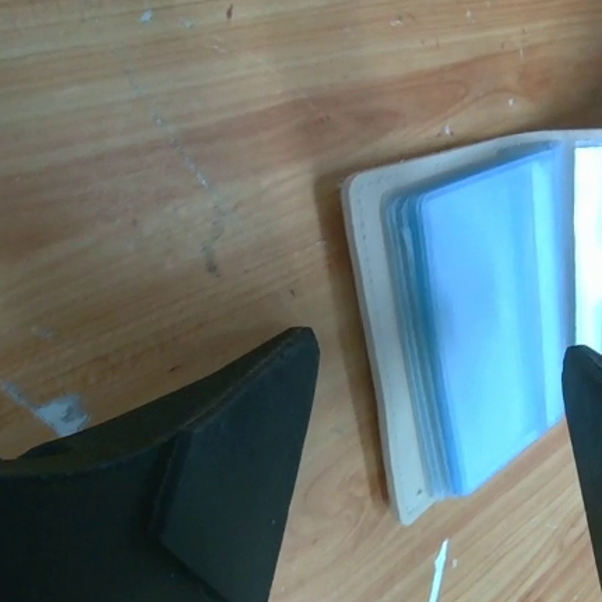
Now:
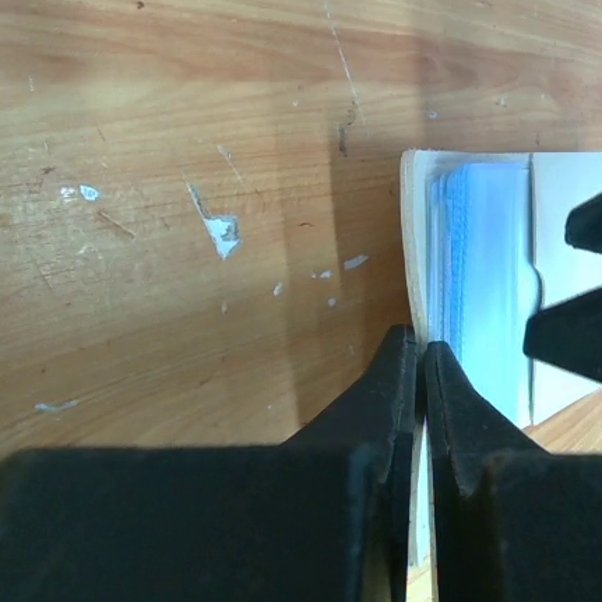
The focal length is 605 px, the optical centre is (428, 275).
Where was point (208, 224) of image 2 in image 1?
[40, 413]
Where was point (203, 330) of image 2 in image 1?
hidden
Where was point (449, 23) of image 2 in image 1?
[349, 63]
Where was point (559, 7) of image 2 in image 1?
out of view
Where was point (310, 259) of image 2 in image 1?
hidden
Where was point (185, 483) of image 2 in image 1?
on the gripper
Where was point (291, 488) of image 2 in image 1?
on the gripper
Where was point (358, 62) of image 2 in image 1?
[215, 161]
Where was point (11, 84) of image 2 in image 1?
out of view
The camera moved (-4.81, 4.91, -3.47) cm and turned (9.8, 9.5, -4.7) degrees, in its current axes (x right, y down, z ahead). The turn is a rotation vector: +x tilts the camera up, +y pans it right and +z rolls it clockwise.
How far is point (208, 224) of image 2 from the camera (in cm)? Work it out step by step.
Match in image 1: (40, 413)
Lens distortion: small
Without the rotation = (40, 413) rotated by (-9.8, -9.5, 4.7) degrees = (-167, 512)
Parallax in x = -167 - 208 = -375 px
Pixels from centre = -167 - 428 = -595 px
Depth = (focal length · move right - pixels from centre · move ahead) / parallax = (605 · (-4.81) - (-595) · (-3.47)) / (-375) = (-2910.05 - 2064.65) / (-375) = -4974.7 / (-375) = 13.3 cm
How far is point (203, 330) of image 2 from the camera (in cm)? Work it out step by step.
Match in image 1: hidden, so can't triangulate
Estimated depth ≈ 13.2 cm
